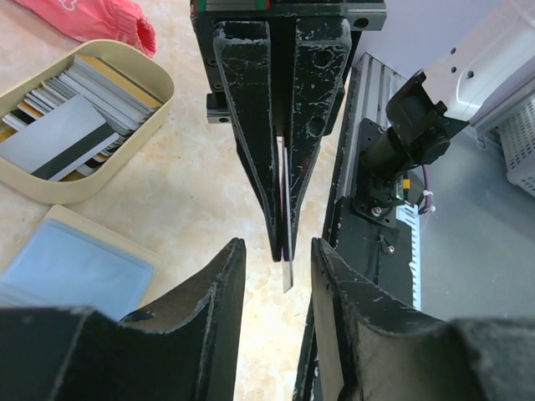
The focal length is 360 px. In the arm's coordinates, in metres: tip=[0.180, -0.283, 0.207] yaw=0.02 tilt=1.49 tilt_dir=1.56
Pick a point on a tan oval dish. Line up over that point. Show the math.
Tan oval dish: pixel (53, 192)
Spot straight below the gripper: (185, 351)
Gap right in the picture ≈ -0.128 m
Gap up in the picture ≈ 0.100 m
Picture right, in the arm's axes = (cos(yaw), sin(yaw)) = (cos(0.02), sin(0.02)) = (1.000, 0.020)
Picture up, in the arm's axes = (-sin(yaw), cos(yaw)) = (-0.020, 1.000)
Move = gap right · picture right + gap up · picture up = -0.128 · (1.000, 0.020) + 0.100 · (-0.020, 1.000) = (-0.130, 0.097) m
Goal = tip + move = (0.180, -0.283) + (-0.130, 0.097) = (0.050, -0.186) m
Length of the move = √((-0.130)² + 0.097²) = 0.162 m
Lined up before the move (within 0.02 m)? 0.162 ≥ 0.02, so no
